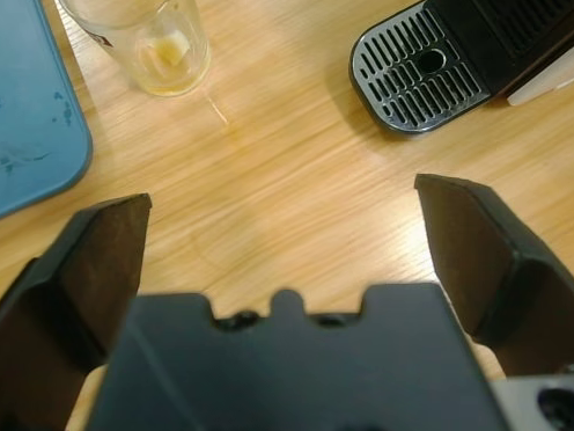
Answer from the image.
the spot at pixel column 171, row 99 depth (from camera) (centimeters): 26.0
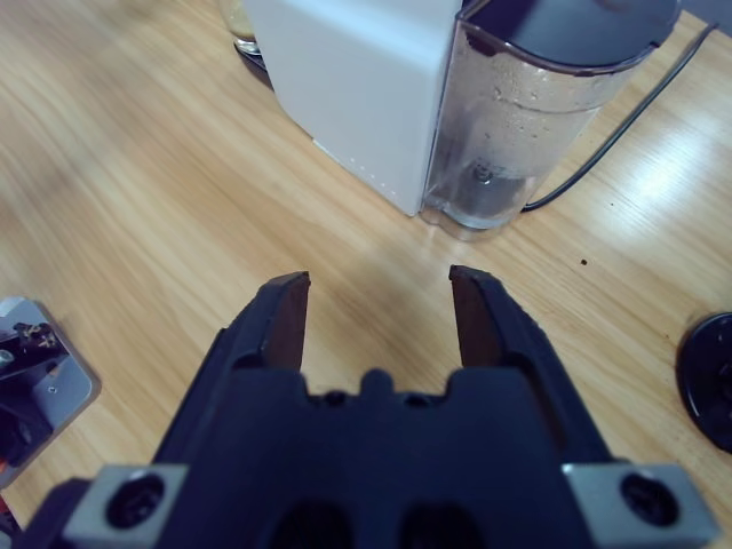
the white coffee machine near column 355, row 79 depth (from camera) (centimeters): 20.7
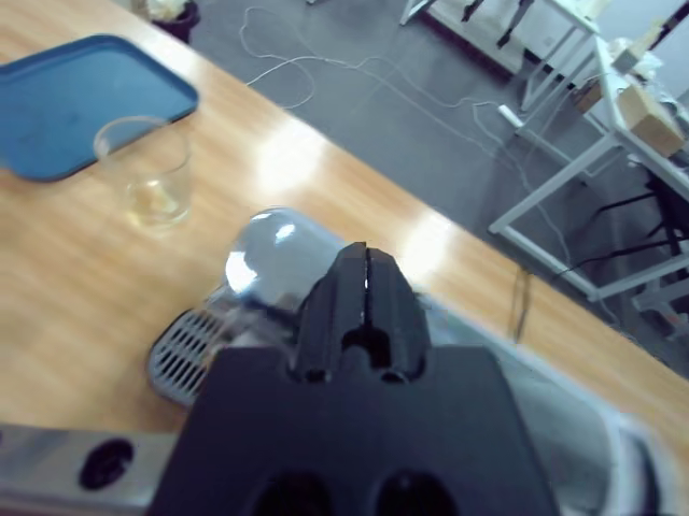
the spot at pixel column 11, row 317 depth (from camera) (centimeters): 24.4
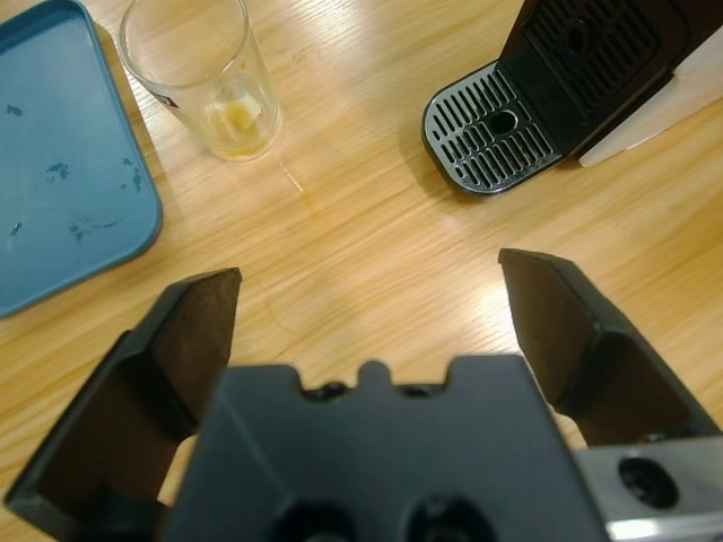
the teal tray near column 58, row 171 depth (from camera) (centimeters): 24.9
